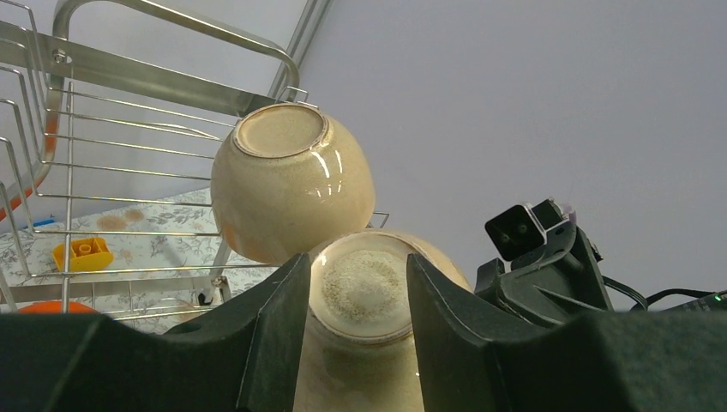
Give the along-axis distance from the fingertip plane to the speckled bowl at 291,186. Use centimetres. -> 6.1
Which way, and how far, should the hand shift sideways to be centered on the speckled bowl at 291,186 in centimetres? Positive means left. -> 3.9
